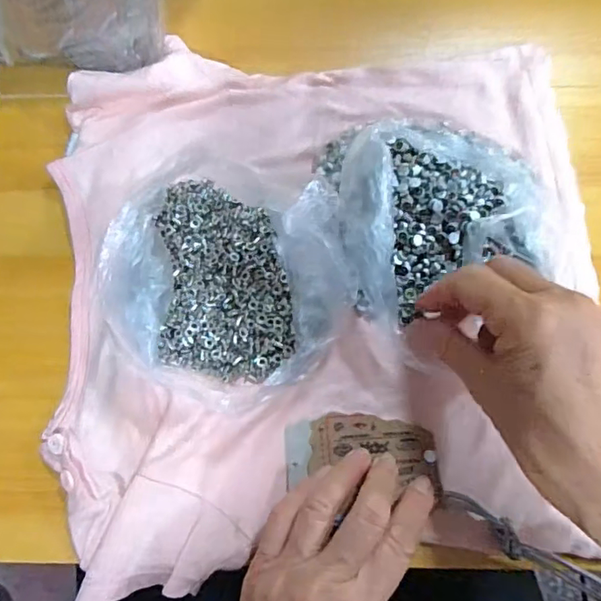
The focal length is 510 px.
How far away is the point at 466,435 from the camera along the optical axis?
0.30 meters

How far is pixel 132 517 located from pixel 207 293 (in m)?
0.13

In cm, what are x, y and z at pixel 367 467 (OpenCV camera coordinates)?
(3.6, 9.2, 28.2)

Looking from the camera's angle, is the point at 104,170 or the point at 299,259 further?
the point at 104,170

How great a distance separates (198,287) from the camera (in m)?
0.31

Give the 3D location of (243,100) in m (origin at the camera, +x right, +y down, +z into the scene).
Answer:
(-0.039, -0.132, 0.345)

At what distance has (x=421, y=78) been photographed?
35.3cm

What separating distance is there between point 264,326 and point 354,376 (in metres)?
0.06

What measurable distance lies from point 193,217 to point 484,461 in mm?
226

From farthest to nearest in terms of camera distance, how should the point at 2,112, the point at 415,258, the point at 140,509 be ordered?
the point at 2,112
the point at 415,258
the point at 140,509

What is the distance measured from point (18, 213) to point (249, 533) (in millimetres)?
243

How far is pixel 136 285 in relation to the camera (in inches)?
11.06

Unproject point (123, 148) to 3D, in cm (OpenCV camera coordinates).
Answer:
(-11.7, -9.9, 33.5)

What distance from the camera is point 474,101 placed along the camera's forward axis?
1.151 ft

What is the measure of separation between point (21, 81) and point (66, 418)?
0.739ft

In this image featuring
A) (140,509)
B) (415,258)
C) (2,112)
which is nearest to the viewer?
(140,509)

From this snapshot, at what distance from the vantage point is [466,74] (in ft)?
1.16

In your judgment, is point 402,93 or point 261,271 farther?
point 402,93

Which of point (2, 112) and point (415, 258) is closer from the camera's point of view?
point (415, 258)

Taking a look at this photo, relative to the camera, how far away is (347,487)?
0.855 feet

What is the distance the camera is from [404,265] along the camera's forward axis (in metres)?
0.31

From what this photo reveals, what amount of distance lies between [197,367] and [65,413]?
81 mm

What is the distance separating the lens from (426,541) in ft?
0.94
